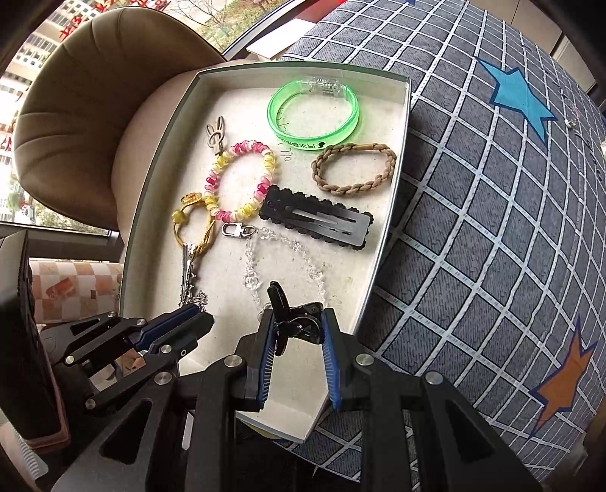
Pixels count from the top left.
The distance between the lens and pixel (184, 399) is 6.1 cm.
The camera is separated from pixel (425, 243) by 15.2 cm.
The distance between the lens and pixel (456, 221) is 14.6 cm.
